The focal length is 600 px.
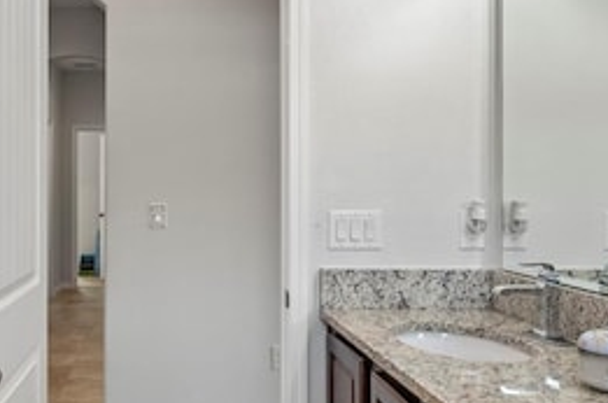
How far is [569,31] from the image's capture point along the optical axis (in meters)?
1.84

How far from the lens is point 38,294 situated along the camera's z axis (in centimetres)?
157

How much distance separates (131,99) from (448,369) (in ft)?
7.26

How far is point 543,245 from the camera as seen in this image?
195 cm

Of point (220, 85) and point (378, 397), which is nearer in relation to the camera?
point (378, 397)

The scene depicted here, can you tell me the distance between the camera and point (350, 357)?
5.76 feet

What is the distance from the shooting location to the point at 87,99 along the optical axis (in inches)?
287

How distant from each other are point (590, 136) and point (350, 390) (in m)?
0.93

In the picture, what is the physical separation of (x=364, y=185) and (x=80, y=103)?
623 centimetres

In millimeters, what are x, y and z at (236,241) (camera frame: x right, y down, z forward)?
(-390, 206, 3140)

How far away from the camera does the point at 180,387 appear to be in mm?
3052

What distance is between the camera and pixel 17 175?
4.47 ft

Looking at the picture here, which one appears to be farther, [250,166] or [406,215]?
[250,166]

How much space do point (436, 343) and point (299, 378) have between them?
0.43m

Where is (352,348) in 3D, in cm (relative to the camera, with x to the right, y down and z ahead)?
(11, 41, 174)

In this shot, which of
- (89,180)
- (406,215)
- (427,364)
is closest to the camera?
(427,364)

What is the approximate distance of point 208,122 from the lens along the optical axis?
3113 millimetres

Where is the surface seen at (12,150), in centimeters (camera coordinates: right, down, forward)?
(-71, -12, 132)

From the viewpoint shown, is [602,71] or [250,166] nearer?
[602,71]

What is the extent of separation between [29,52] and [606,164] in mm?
1527

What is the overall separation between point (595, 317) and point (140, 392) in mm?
2137

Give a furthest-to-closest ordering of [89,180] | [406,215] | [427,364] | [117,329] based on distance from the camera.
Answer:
[89,180], [117,329], [406,215], [427,364]

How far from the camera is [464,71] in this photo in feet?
6.81
